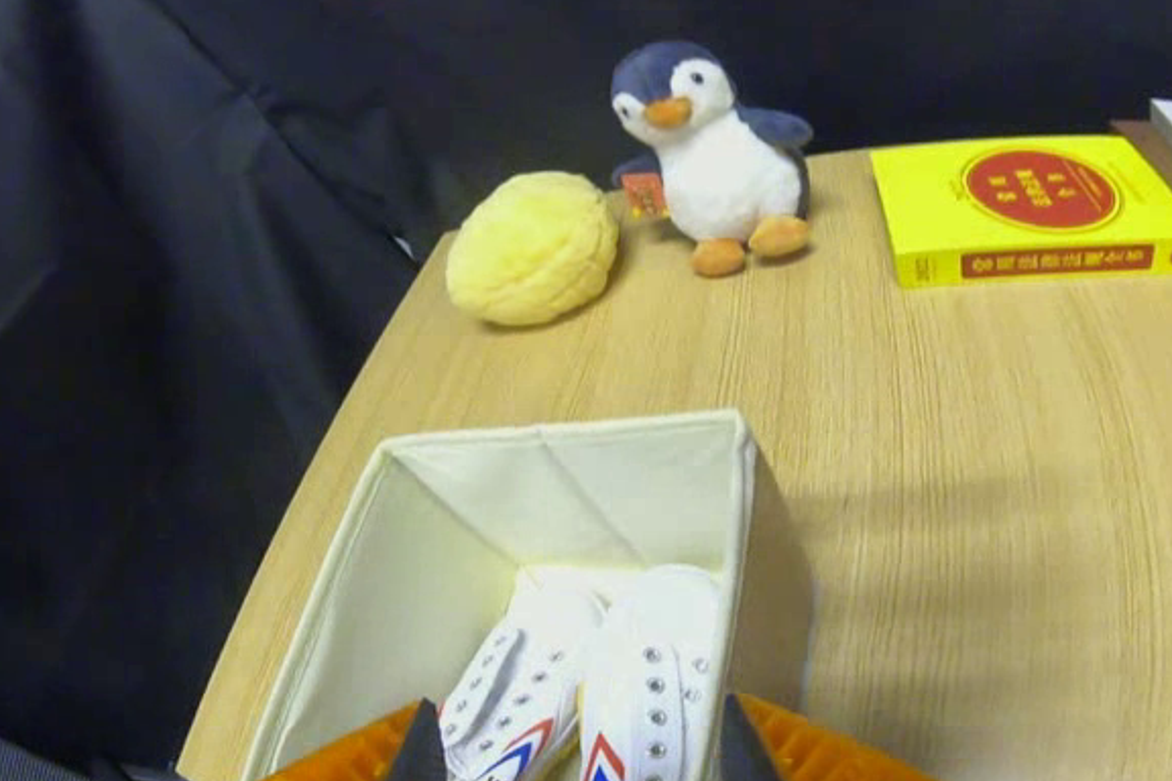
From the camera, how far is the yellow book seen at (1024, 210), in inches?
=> approx. 15.9 inches
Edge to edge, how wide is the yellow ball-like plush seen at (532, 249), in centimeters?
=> approx. 15.2 centimeters
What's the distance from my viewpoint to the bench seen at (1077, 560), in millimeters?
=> approx. 282 millimeters
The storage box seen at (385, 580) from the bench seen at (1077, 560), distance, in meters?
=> approx. 0.370 meters
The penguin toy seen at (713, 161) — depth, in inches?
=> approx. 19.6 inches
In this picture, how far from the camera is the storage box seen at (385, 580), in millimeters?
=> approx. 320 millimeters
